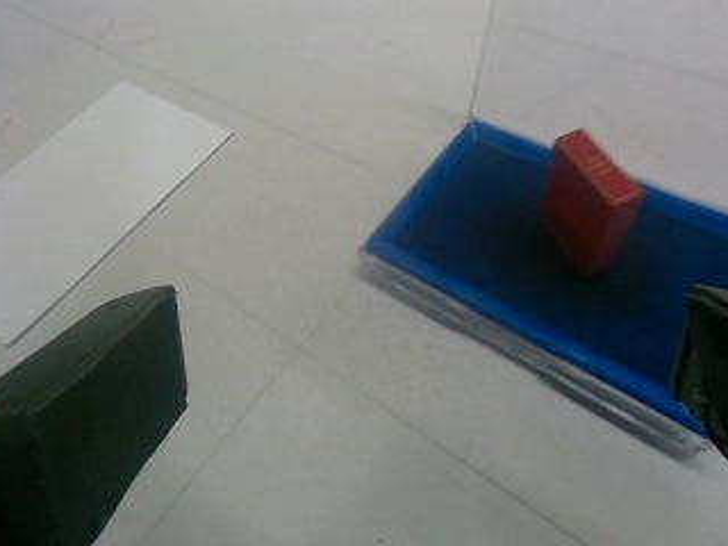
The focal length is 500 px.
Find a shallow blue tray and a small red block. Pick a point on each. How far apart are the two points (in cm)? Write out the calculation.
Shallow blue tray: pixel (435, 210), depth ~ 20.6 cm
Small red block: pixel (590, 199), depth ~ 15.4 cm
Offset across the image ~ 4.3 cm
Depth offset = 20.6 - 15.4 = 5.2 cm
Total distance = sqrt(offset across the image**2 + depth offset**2) = sqrt(4.3**2 + 5.2**2) = 6.7 cm
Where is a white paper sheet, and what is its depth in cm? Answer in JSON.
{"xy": [71, 205], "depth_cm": 26.2}
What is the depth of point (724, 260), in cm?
17.6
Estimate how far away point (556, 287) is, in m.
0.179
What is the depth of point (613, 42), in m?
0.266
